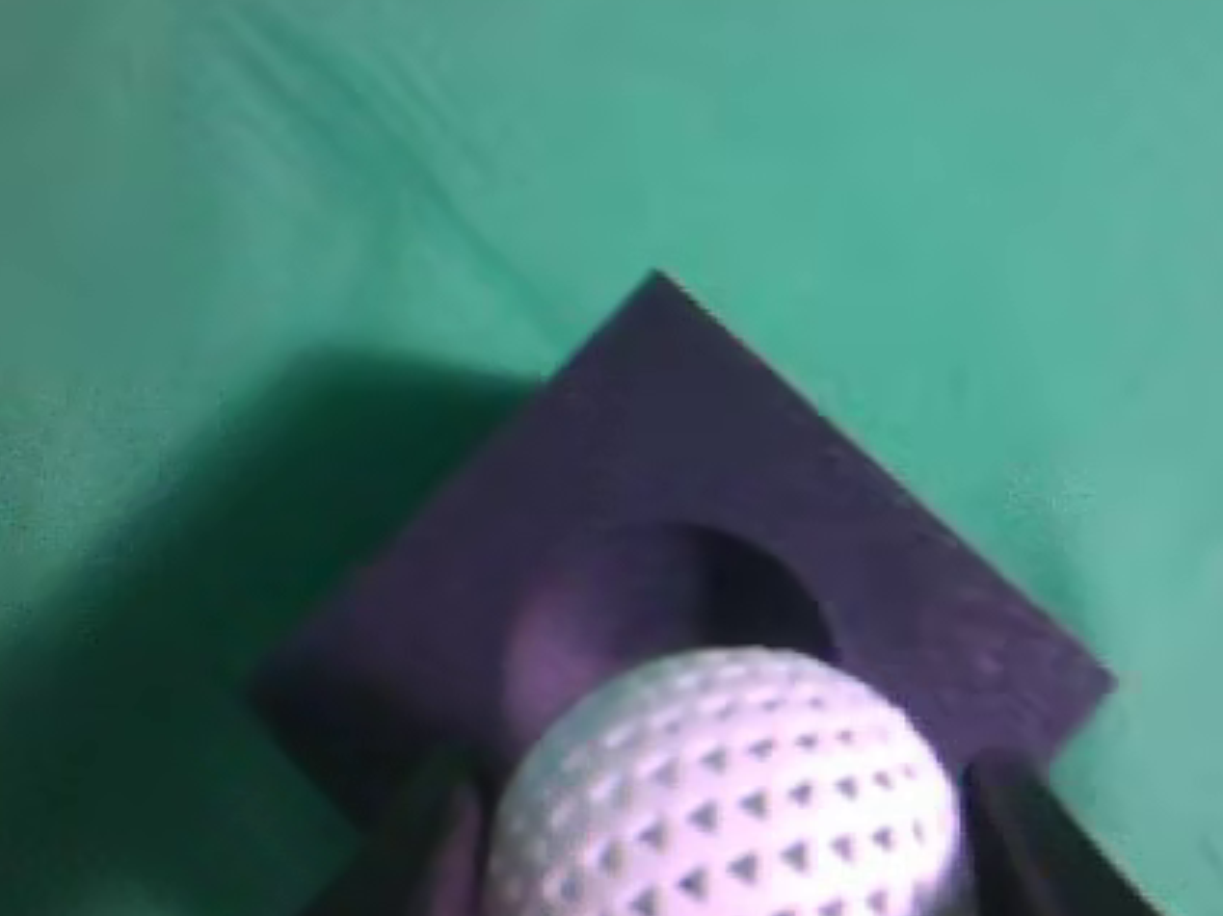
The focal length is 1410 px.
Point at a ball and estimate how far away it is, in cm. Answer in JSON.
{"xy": [727, 900], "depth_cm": 9.7}
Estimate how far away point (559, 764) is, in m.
0.107
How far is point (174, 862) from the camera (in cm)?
26.4
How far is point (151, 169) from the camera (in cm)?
29.9
